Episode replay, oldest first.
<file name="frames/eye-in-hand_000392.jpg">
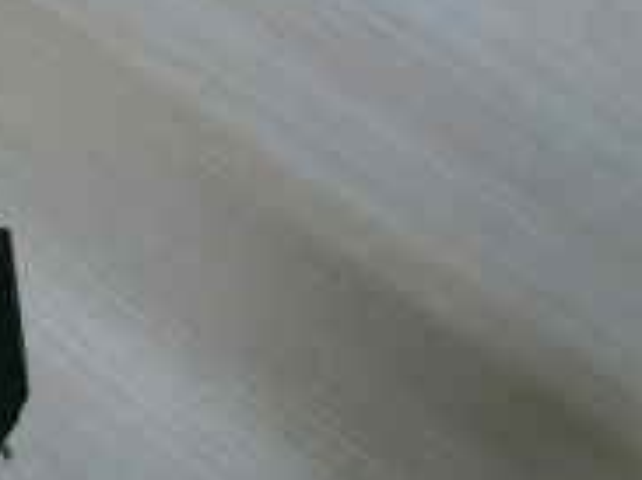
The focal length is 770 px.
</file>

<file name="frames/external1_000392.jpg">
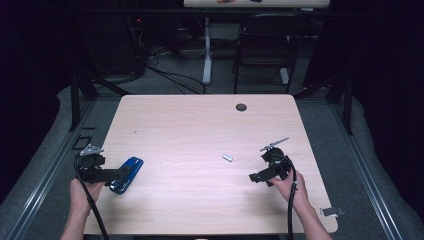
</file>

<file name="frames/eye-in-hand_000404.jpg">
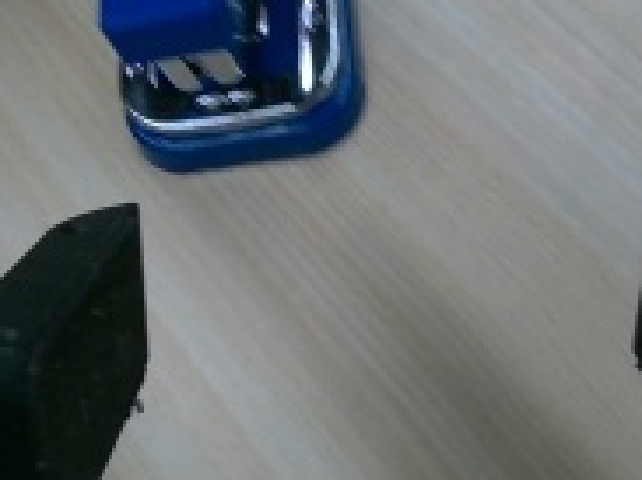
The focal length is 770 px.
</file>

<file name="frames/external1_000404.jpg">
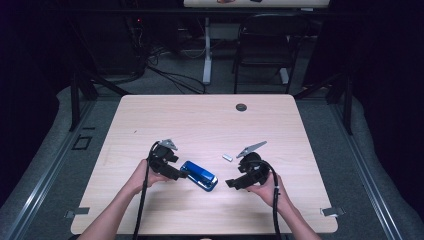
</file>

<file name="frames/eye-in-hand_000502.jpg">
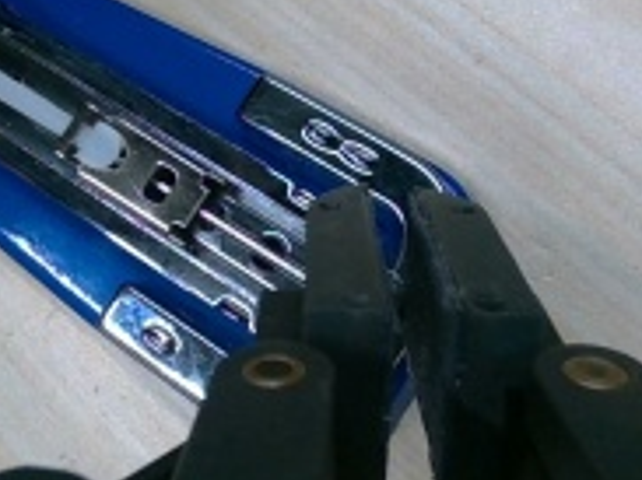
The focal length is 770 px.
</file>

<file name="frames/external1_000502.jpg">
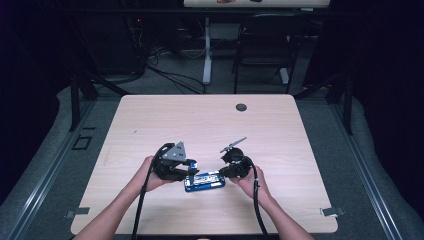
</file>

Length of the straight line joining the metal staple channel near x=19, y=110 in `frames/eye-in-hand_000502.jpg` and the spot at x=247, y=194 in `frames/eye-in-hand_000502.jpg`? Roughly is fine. Roughly 44 mm.
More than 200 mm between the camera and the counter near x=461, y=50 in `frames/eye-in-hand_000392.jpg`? nope
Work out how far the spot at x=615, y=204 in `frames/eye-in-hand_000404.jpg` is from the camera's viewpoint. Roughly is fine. Maybe 162 mm.
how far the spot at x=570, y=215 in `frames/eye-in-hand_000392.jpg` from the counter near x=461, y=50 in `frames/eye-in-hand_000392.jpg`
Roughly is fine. About 37 mm.
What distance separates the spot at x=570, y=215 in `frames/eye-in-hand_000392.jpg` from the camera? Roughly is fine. It's 138 mm away.
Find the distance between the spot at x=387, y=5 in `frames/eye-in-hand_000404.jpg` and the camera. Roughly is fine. Roughly 186 mm from the viewpoint.
